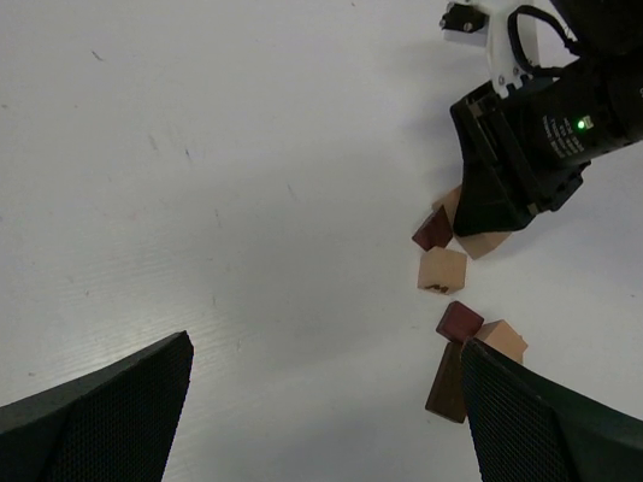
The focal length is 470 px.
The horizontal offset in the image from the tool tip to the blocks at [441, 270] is 85 millimeters right.
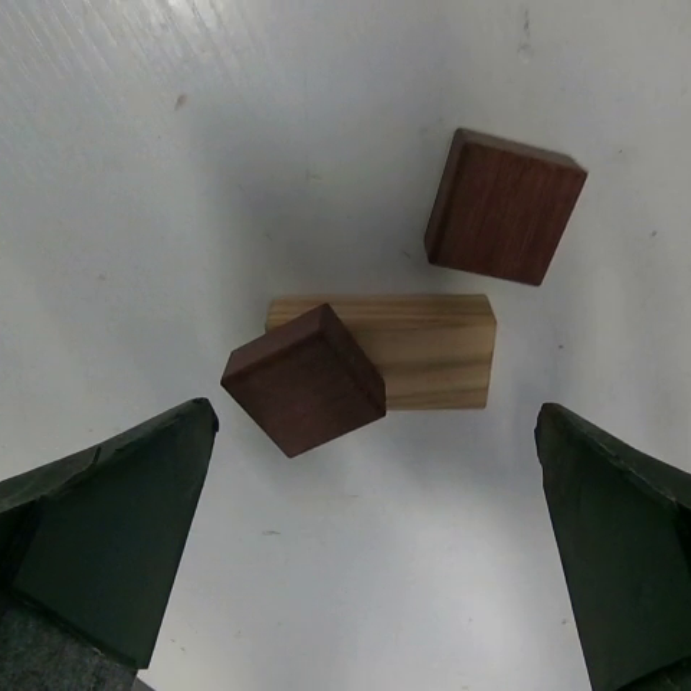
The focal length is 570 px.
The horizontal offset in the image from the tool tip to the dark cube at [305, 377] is 15 millimeters left.
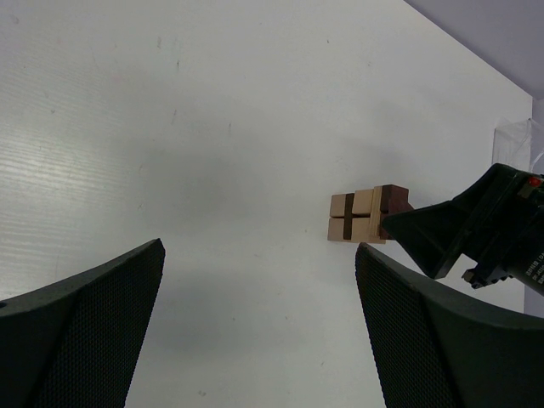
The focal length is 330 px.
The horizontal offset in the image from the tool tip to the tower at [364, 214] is 117 millimeters right.
